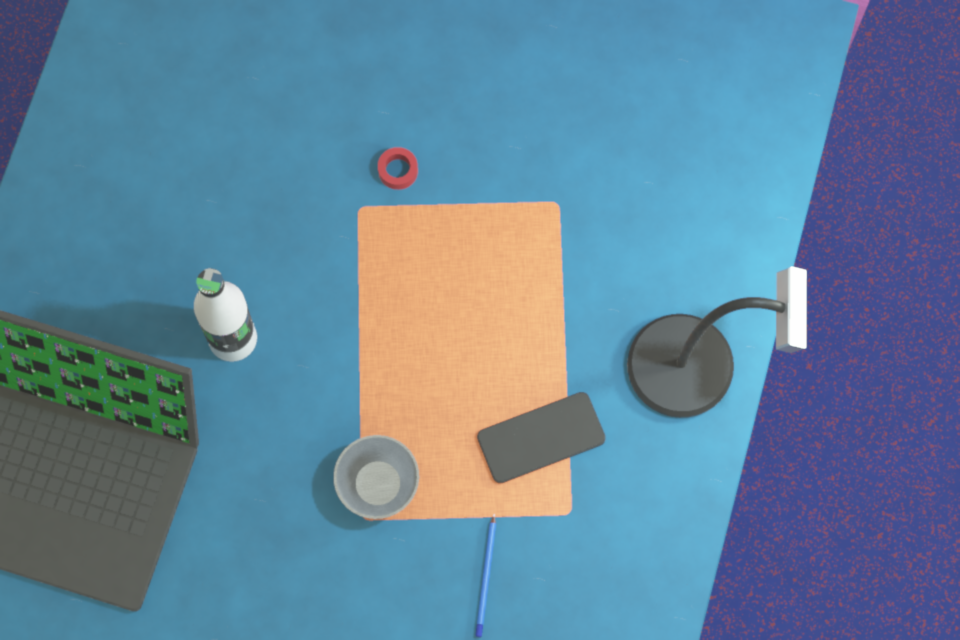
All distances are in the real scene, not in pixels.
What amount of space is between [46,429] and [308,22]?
0.62 m

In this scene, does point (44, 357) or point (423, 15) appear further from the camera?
point (423, 15)

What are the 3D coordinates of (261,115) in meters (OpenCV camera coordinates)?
(-0.278, -0.261, 2.664)

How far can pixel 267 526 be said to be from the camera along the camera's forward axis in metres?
2.51

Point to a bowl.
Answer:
(376, 476)

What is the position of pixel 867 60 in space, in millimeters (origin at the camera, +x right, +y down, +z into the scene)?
(648, -434, 3494)

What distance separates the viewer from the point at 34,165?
8.674 feet

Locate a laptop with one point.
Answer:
[89,459]

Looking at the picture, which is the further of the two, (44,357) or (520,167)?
(520,167)

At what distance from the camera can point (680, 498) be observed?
8.280ft

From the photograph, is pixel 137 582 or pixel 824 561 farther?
pixel 824 561

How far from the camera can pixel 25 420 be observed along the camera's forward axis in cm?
253.6

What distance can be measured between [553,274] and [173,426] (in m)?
0.51

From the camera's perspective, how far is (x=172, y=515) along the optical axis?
8.220 feet

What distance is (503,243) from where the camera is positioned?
2615 mm

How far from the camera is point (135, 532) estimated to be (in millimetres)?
2497

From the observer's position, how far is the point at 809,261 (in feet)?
11.13

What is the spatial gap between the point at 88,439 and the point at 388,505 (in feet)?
1.22

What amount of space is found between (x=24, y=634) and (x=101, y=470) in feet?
0.70
